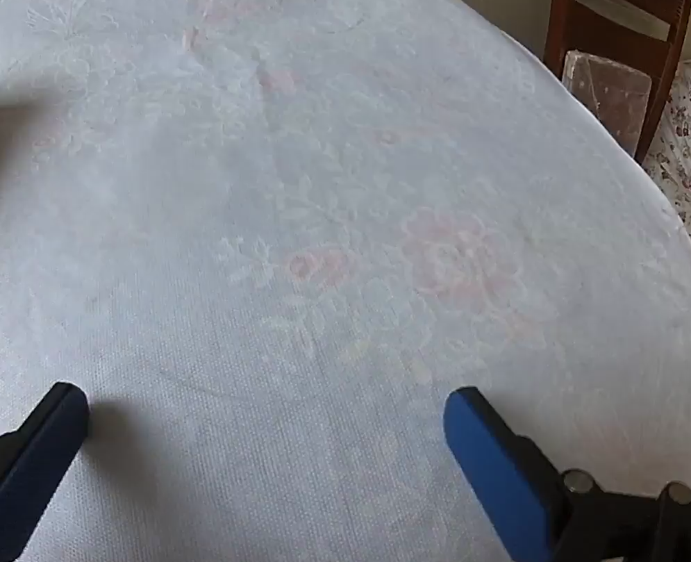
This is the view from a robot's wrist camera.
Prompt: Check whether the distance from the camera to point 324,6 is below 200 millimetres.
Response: Nope.

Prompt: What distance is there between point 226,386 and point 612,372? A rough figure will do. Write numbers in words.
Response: One hundred forty millimetres.

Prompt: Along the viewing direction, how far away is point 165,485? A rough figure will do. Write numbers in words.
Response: Ninety-five millimetres.

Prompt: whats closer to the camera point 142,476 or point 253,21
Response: Point 142,476.

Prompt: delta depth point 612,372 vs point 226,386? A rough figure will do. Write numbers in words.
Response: Twenty-four millimetres.

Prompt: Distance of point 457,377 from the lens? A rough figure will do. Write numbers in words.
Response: One hundred twenty-seven millimetres.

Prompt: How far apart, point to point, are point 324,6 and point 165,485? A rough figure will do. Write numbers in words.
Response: Two hundred eighty-four millimetres.

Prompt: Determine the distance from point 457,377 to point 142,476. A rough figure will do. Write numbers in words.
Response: Ninety-six millimetres.

